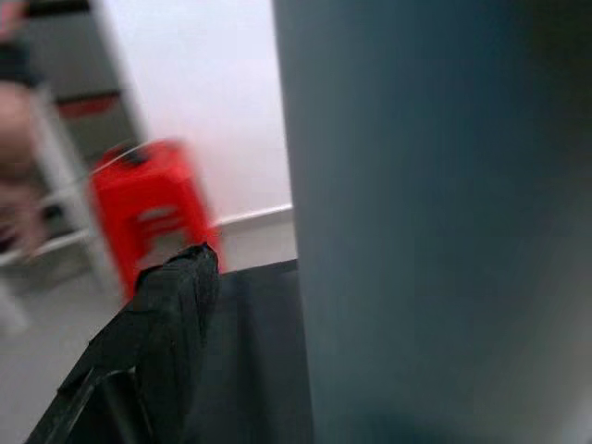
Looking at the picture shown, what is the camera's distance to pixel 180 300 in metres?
0.08

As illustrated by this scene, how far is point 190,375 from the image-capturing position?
76 millimetres

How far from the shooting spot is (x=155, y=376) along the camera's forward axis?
0.213 ft

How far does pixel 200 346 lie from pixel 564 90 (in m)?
0.09

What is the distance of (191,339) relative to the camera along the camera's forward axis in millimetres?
80

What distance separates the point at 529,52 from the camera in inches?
2.43

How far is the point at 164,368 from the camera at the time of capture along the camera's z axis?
6.8 cm

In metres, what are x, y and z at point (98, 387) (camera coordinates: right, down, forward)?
(-0.030, 0.026, 0.057)

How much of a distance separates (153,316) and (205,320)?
0.02 metres

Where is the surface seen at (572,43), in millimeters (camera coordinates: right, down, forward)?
(45, -28, 60)

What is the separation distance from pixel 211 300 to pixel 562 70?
0.09 meters

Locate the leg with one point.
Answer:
(436, 223)

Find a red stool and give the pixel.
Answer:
[154, 203]

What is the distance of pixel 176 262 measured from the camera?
0.10 meters

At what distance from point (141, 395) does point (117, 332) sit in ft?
0.04

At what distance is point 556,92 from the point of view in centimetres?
6.3

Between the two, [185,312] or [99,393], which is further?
[185,312]
